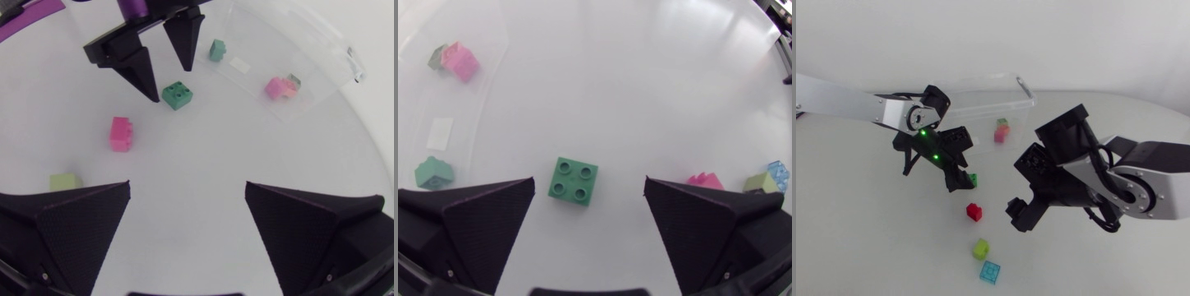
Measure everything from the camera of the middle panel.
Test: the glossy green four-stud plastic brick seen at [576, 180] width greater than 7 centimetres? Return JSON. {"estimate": false}
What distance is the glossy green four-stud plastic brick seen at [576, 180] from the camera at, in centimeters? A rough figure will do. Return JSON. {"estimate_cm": 13}
